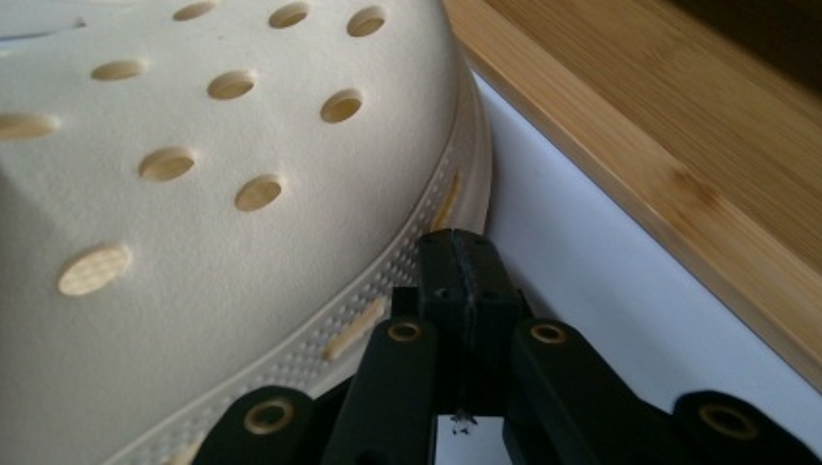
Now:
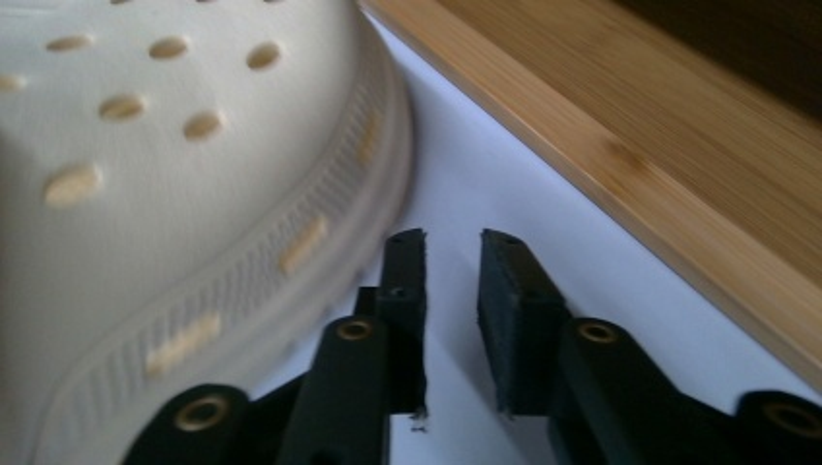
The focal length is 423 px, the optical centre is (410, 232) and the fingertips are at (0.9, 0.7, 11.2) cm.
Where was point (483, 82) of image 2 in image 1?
[536, 96]
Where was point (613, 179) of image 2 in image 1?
[679, 213]
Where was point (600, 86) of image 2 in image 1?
[664, 106]
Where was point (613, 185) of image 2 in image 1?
[678, 220]
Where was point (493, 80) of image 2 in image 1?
[547, 94]
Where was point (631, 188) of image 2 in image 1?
[698, 226]
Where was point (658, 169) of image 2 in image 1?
[729, 204]
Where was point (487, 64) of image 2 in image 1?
[541, 77]
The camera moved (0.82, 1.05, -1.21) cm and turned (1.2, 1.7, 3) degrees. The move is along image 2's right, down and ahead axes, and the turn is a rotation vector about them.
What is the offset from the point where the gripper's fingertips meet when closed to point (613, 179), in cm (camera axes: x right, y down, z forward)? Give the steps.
Same point in image 1: (679, 213)
Lens distortion: small
Corrected for the turn = (679, 213) rotated by (-1.2, -1.7, -3) degrees = (660, 209)
Shift in x = 660 - 613 = 47 px
Pixels from centre = 660 - 410 = 250 px
Depth = (focal length * move right - pixels from centre * move ahead) / shift = (423 * 0.82 - 250 * (-1.21)) / 47 = (346.86 - (-302.5)) / 47 = 649.36 / 47 = 13.8 cm
Right of the camera = (x - centre x) * depth / focal length = (613 - 410) * 13.8 / 423 = 6.6 cm
Down from the camera = (y - centre y) * depth / focal length = (179 - 232) * 13.8 / 423 = -1.7 cm
Offset = (right, down, depth) - fingertips = (6.6, -1.7, 13.8) - (0.9, 0.7, 11.2) = (5.7, -2.4, 2.6) cm
Between the fingers? no
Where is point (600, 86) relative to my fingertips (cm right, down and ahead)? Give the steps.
Same point in image 1: (664, 106)
Lens distortion: small
Corrected for the turn = (664, 106) rotated by (-1.2, -1.7, -3) degrees = (639, 105)
Shift in x = 639 - 600 = 39 px
Pixels from centre = 639 - 410 = 229 px
Depth = (focal length * move right - pixels from centre * move ahead) / shift = (423 * 0.82 - 229 * (-1.21)) / 39 = (346.86 - (-277.09)) / 39 = 623.95 / 39 = 16.0 cm
Right of the camera = (x - centre x) * depth / focal length = (600 - 410) * 16.0 / 423 = 7.2 cm
Down from the camera = (y - centre y) * depth / focal length = (86 - 232) * 16.0 / 423 = -5.5 cm
Offset = (right, down, depth) - fingertips = (7.2, -5.5, 16.0) - (0.9, 0.7, 11.2) = (6.3, -6.2, 4.8) cm
Between the fingers? no
